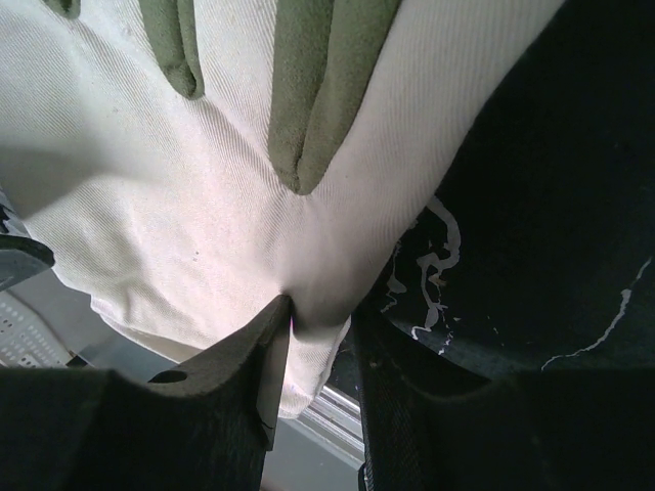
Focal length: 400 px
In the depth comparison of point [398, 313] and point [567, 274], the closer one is point [567, 274].
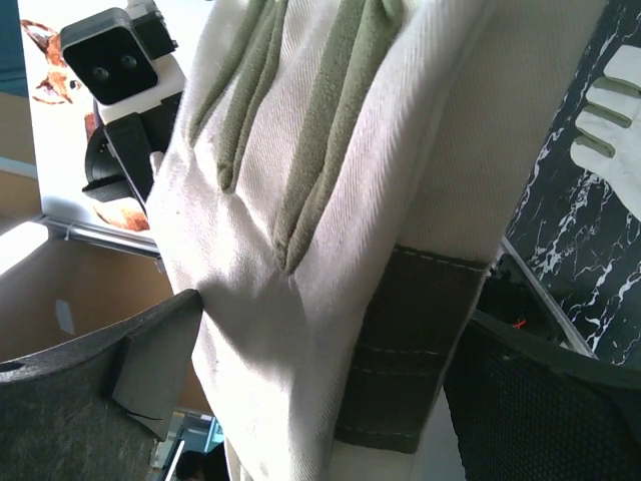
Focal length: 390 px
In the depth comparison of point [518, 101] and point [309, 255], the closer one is point [518, 101].
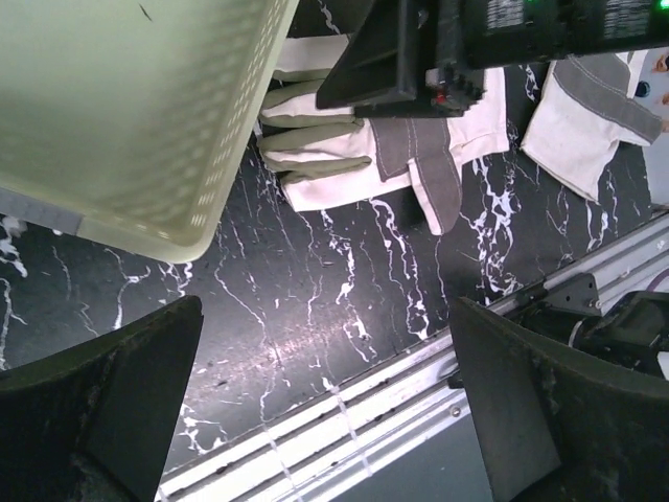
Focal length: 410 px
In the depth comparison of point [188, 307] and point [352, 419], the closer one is point [188, 307].
